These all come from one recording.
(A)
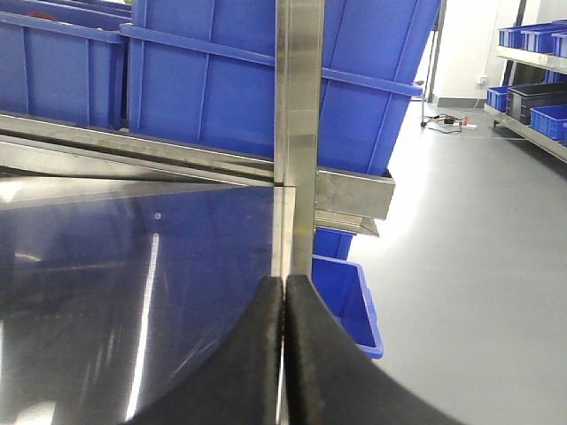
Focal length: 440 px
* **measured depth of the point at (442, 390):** 134.1 centimeters
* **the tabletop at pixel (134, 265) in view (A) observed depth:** 44.1 centimeters
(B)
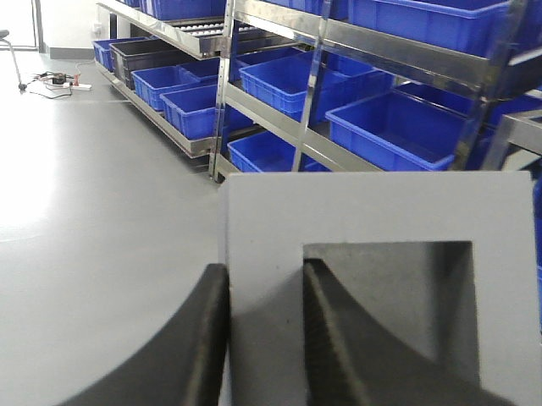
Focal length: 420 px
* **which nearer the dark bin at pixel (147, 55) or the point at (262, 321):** the point at (262, 321)
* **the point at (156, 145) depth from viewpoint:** 270.5 centimeters
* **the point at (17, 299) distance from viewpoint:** 143.8 centimeters
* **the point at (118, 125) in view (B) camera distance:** 292.5 centimeters
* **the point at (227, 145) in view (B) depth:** 229.2 centimeters
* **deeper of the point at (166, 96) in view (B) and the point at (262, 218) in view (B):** the point at (166, 96) in view (B)
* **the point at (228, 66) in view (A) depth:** 68.9 centimeters
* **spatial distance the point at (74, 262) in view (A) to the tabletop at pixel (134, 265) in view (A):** 5.9 centimeters
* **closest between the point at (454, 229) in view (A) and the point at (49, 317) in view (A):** the point at (49, 317) in view (A)
